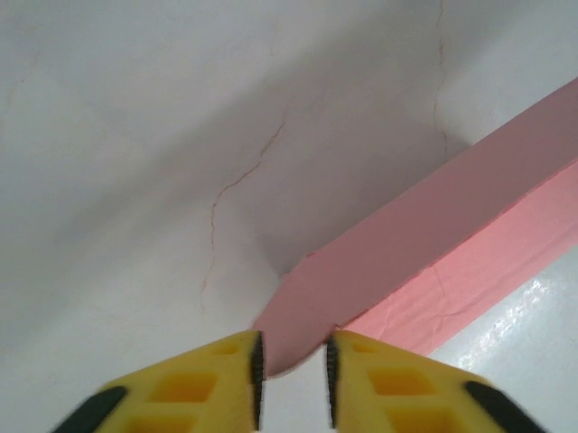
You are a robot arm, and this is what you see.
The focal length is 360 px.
In the wrist view, how should the gripper be shifted to sit in line with the thin brown crack at (x=272, y=140)?
left: 1.4 cm, then up: 1.7 cm
I need the approach-axis distance from the fingertips to the thin brown crack at (x=272, y=140).
A. 8.4 cm B. 15.7 cm
B
